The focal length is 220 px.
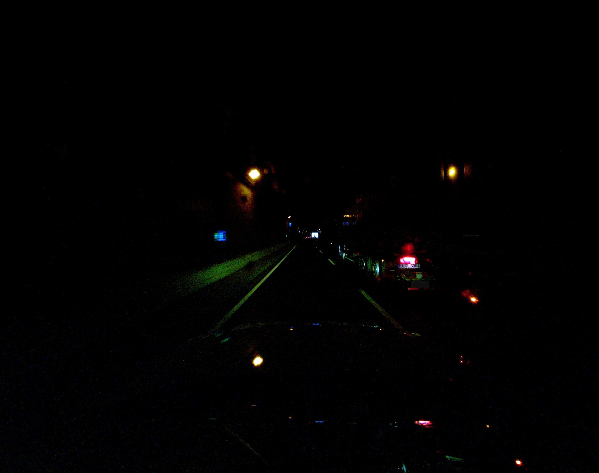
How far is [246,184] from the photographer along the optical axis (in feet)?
33.6

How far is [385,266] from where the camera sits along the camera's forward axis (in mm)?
6507

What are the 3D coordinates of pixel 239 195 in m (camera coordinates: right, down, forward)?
(-2.61, -1.61, 9.15)

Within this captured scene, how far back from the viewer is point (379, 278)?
691cm

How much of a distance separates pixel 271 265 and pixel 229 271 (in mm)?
4158

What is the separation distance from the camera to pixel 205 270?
6037 mm

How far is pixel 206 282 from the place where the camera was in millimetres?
6069

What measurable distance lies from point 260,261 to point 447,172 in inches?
407

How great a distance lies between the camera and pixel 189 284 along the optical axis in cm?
520

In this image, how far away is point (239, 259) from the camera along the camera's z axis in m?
9.10

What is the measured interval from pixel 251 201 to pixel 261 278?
14.8 ft

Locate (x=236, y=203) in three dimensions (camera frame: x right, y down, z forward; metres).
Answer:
(-2.61, -1.20, 8.66)

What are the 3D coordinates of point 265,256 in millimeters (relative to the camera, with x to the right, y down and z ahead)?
(-2558, 1405, 15084)

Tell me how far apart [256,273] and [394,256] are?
5272 mm

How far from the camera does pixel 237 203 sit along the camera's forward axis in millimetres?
8950

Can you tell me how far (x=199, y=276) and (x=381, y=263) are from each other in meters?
5.06

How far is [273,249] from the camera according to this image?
735 inches

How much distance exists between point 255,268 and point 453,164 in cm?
805
